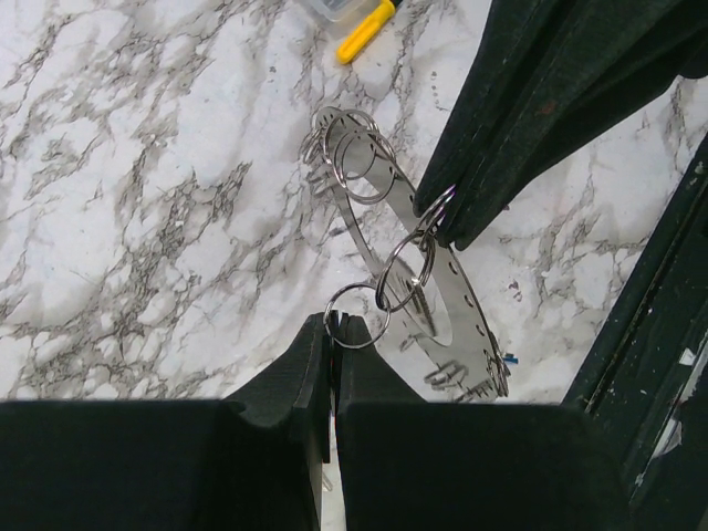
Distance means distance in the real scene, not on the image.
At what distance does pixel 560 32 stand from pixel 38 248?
0.476 metres

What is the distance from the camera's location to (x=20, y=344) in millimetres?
396

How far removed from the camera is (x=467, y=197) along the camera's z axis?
0.104m

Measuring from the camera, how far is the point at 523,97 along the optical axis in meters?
0.090

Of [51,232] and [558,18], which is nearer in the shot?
[558,18]

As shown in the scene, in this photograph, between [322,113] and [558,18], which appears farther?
[322,113]

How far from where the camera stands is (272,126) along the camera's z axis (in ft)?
1.431

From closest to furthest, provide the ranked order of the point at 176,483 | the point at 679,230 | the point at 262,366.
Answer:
the point at 176,483
the point at 262,366
the point at 679,230

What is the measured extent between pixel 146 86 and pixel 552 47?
1.508ft

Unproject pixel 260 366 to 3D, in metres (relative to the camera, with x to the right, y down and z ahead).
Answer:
(-0.090, 0.088, 0.399)

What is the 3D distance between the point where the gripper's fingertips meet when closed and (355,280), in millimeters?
266

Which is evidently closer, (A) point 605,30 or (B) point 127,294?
(A) point 605,30

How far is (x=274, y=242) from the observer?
0.418 meters

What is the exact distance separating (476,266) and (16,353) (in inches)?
17.23

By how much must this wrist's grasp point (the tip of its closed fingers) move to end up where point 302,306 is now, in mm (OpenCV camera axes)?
(-45, 15, 260)

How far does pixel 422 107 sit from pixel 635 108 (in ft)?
1.147

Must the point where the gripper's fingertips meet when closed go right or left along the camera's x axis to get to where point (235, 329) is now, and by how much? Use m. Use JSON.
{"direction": "left", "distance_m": 0.108}

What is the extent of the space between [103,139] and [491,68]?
450 millimetres

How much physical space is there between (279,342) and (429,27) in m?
0.364

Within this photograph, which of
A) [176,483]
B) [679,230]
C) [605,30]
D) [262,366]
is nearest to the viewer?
[176,483]

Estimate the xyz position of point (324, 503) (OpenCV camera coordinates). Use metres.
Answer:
(-0.008, 0.056, 0.104)

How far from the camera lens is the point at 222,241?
41.6cm

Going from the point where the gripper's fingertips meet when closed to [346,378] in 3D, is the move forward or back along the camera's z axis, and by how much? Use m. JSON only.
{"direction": "back", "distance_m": 0.059}

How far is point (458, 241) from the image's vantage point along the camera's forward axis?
0.114m

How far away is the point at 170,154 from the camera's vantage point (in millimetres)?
429

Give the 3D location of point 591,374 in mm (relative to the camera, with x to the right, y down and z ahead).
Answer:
(222, 99, 409)

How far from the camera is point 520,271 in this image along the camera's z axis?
421mm
